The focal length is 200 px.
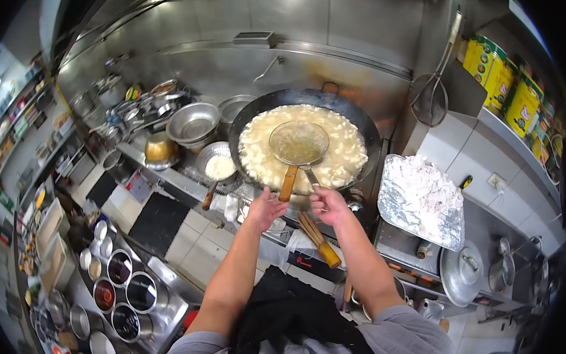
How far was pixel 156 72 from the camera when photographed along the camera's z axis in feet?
6.178

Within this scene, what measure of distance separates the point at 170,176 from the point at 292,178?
782 mm

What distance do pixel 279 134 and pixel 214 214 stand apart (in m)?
0.681

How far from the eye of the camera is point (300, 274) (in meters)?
1.407

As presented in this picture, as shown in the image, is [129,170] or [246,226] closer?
[246,226]

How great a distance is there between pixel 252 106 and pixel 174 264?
1.524 metres

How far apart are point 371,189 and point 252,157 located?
65.9cm

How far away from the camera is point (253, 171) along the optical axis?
0.787 meters

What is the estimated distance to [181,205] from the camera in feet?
5.899

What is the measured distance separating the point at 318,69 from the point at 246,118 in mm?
584

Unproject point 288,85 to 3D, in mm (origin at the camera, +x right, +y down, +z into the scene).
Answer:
(49, -672, 1352)

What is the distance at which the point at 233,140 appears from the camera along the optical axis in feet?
2.836

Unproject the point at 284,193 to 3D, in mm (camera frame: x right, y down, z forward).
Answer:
(6, 52, 620)

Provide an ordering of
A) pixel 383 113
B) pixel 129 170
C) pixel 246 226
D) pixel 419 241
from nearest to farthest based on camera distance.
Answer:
pixel 246 226 → pixel 419 241 → pixel 383 113 → pixel 129 170

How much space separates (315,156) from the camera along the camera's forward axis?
85.0cm

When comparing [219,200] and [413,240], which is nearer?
[413,240]

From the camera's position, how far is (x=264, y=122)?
0.977 m

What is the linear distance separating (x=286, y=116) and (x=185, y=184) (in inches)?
25.99

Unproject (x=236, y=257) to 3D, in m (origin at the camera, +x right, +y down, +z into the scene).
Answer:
(-0.102, 0.178, 0.407)

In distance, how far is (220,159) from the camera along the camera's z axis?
3.526 feet

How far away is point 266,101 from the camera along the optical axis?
3.386 feet

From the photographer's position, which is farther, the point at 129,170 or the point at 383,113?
the point at 129,170

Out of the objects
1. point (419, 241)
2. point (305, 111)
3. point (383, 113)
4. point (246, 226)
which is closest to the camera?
point (246, 226)
